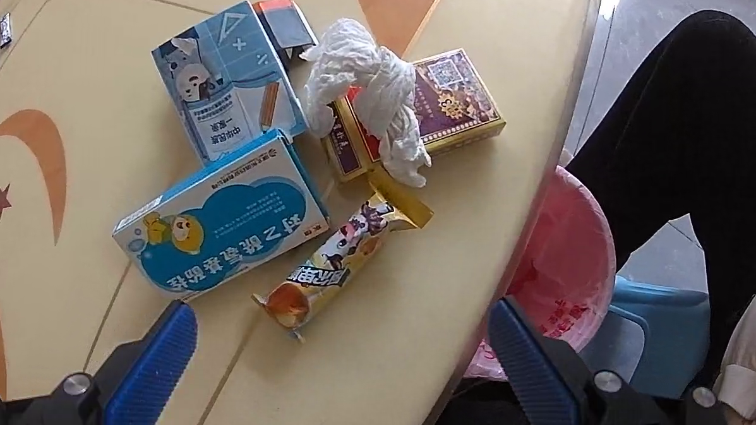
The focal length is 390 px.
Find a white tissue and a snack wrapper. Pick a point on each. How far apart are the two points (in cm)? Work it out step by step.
White tissue: pixel (347, 59), depth ≈ 19.0 cm
Snack wrapper: pixel (393, 207), depth ≈ 20.2 cm
Offset across the image ≈ 7.9 cm
Depth offset = 20.2 − 19.0 = 1.2 cm
Total distance = √(offset across the image² + depth offset²) = √(7.9² + 1.2²) = 8.0 cm
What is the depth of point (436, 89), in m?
0.221
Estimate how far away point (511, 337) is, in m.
0.097
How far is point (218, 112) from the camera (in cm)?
19.9
